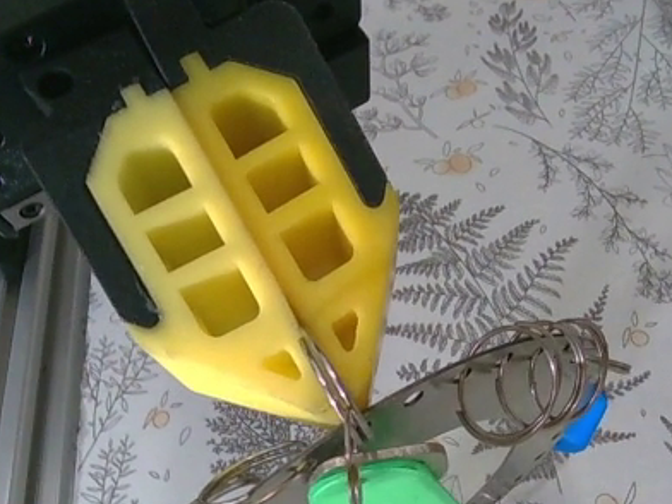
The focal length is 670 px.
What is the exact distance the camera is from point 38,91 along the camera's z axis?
0.388 feet

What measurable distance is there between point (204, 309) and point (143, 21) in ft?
0.162

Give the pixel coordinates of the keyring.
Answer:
(455,391)

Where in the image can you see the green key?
(378, 501)

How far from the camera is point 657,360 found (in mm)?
266

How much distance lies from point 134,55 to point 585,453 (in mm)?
213

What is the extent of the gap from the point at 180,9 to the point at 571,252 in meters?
0.234

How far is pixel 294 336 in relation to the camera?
0.360 ft

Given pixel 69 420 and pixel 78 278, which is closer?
pixel 69 420

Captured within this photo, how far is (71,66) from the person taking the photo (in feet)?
0.387

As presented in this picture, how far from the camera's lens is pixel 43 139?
11.3 centimetres

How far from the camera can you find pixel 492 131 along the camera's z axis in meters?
0.359

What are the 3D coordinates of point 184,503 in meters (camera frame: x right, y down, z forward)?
(-0.060, 0.099, 0.257)

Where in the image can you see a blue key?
(580, 420)

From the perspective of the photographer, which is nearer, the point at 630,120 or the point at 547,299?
the point at 547,299

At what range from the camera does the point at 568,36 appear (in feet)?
1.303

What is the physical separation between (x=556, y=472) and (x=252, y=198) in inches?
7.35

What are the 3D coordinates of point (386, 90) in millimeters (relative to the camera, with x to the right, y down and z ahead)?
(29, -92, 391)

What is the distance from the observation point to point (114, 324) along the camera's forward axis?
31.6 cm

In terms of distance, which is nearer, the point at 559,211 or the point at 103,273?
the point at 103,273
